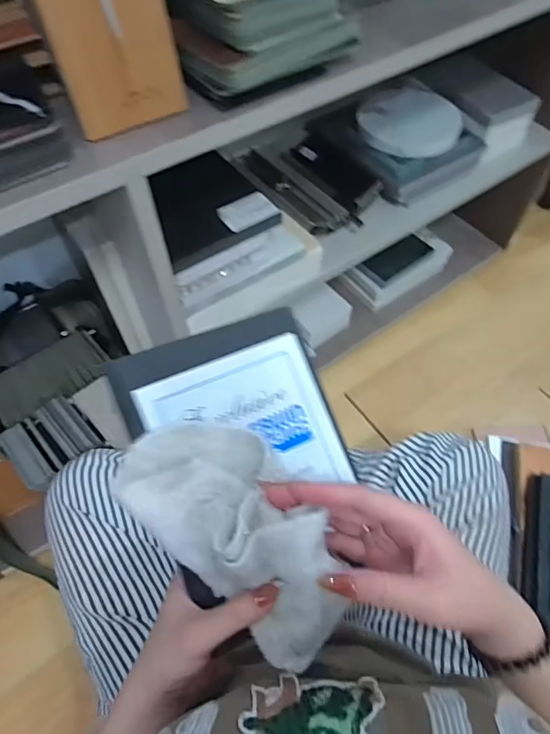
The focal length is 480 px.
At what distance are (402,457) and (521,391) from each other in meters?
0.401

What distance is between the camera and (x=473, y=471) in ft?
1.991

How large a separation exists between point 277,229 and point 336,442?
0.978 feet

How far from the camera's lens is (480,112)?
2.364 feet

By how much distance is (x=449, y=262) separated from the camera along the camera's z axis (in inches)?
39.51

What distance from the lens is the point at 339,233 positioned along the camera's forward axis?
27.99 inches

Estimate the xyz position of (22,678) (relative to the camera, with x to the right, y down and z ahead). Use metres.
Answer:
(-0.340, 0.420, 0.640)

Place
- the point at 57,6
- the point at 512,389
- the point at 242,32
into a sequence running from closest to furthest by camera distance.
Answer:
1. the point at 57,6
2. the point at 242,32
3. the point at 512,389

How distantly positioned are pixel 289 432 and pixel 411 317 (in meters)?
0.713

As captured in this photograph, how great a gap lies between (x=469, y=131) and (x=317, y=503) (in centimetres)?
68.0

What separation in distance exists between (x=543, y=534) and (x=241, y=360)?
493mm

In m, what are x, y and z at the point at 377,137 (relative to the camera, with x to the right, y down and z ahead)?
(0.151, -0.337, 0.698)

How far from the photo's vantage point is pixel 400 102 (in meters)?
0.719

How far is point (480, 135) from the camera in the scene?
2.410ft

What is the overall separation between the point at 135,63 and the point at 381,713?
462 millimetres

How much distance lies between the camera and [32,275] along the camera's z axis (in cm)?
76.0

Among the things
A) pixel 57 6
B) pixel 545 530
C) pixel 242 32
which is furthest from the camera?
pixel 545 530

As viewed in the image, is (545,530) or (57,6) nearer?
(57,6)

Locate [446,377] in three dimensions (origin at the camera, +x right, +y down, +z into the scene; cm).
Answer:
(34.1, 2.2, 94.6)

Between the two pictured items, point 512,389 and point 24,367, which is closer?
point 24,367

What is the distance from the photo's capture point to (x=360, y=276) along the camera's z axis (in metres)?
0.892

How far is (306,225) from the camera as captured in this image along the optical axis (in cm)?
64.7

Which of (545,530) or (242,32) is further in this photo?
(545,530)
